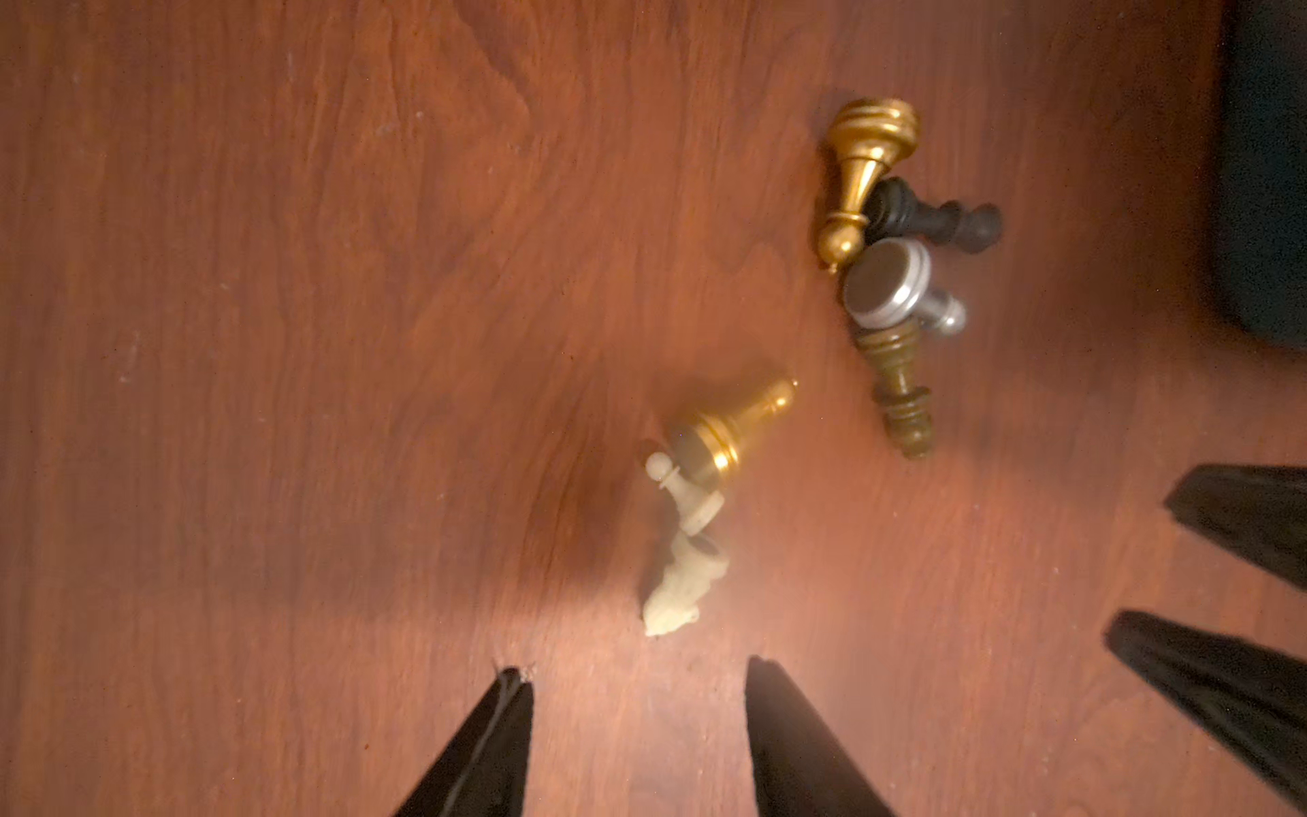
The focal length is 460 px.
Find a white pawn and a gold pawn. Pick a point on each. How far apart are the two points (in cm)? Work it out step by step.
White pawn: at (696, 503), depth ≈ 13.4 cm
Gold pawn: at (887, 347), depth ≈ 14.2 cm
Difference across the image ≈ 7.5 cm
Depth difference = 14.2 − 13.4 = 0.8 cm
Distance = √(difference across the image² + depth difference²) = √(7.5² + 0.8²) = 7.5 cm
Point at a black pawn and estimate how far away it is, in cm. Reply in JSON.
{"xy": [955, 225], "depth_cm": 14.4}
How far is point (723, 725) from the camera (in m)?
0.153
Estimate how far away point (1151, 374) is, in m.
0.174
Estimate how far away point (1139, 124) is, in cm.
16.9
